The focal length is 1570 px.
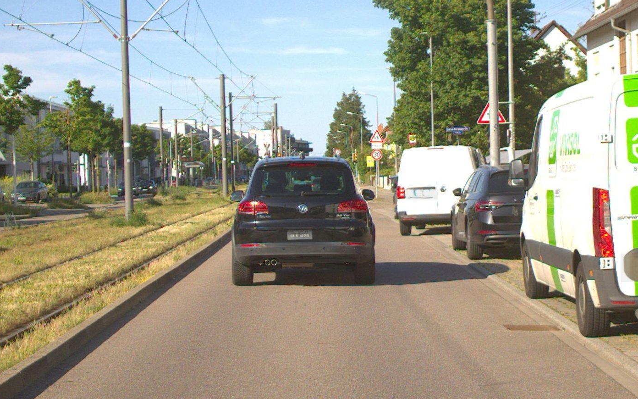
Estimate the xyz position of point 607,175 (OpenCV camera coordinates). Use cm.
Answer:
(239, -20, 1297)

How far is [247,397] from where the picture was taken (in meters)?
10.5

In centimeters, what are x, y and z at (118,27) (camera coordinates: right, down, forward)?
(-570, -485, 4458)

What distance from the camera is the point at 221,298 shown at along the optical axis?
1854 centimetres

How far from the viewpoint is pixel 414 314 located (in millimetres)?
16315

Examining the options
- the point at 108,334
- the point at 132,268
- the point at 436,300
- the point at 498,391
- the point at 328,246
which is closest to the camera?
the point at 498,391

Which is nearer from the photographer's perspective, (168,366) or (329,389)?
(329,389)

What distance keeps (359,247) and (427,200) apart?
51.2 ft

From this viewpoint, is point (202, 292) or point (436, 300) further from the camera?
point (202, 292)

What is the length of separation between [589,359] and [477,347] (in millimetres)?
1172

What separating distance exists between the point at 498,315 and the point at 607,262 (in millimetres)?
3122

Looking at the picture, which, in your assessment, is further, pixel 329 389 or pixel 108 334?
pixel 108 334

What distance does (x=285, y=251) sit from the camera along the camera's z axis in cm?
1904

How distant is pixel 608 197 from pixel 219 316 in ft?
15.6

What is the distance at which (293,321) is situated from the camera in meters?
15.6

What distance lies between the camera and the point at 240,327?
15.1m

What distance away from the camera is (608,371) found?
38.9 ft

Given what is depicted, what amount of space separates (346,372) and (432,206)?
74.0ft

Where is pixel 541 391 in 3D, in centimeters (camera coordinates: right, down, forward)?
(154, 131, 1080)

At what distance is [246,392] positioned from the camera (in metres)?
10.9

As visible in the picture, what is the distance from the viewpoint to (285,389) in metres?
11.0

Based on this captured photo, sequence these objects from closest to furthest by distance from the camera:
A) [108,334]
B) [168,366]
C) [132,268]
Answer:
[168,366]
[108,334]
[132,268]

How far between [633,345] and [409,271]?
9565 millimetres
